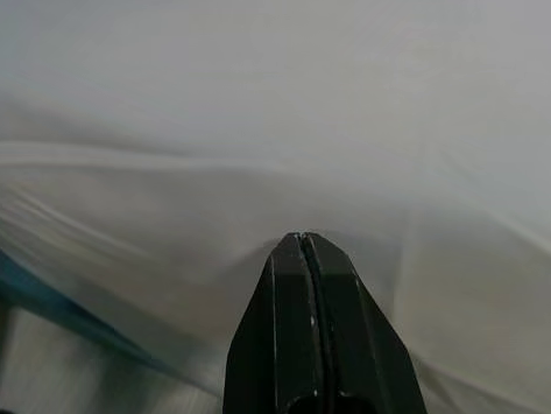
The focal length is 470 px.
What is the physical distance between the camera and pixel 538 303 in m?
0.103

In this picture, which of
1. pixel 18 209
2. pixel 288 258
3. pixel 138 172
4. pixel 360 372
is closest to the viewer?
pixel 360 372

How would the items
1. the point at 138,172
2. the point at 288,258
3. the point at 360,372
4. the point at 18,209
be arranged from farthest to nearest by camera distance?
the point at 18,209 → the point at 138,172 → the point at 288,258 → the point at 360,372

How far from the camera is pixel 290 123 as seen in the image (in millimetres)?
105

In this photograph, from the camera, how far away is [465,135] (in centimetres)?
10.0

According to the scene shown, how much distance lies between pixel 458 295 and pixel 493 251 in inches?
0.51

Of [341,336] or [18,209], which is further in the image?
[18,209]

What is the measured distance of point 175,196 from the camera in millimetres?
121

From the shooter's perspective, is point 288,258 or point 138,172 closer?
point 288,258

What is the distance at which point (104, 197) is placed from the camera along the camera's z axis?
136 mm

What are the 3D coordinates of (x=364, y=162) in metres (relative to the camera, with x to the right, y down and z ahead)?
(0.020, -0.010, 0.106)

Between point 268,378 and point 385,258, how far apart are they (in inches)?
1.70

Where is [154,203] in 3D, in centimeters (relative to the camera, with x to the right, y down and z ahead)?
(-3.3, -0.1, 12.6)

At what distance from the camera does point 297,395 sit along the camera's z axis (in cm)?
6.5

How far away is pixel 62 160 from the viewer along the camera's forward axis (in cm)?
13.8

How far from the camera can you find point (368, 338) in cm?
7.4

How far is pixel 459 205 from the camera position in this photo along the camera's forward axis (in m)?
0.100

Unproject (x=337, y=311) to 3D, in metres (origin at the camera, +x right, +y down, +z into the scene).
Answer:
(0.010, 0.017, 0.077)

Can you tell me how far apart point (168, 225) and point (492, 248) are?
0.078m

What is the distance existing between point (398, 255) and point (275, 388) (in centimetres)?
4.6

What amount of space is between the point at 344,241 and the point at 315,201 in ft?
0.036

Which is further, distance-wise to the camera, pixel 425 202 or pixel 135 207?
pixel 135 207

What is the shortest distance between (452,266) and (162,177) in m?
0.073
